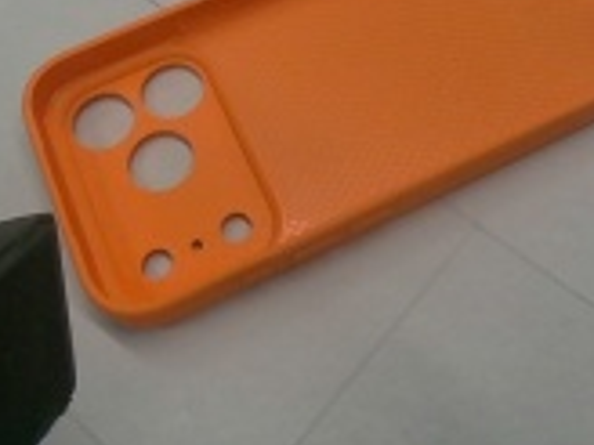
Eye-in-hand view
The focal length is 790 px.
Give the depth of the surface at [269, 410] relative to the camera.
17.8 centimeters.
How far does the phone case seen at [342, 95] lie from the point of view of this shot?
20.2 centimeters.
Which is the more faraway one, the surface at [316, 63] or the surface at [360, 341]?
The surface at [316, 63].
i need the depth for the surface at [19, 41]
22.9 centimeters.
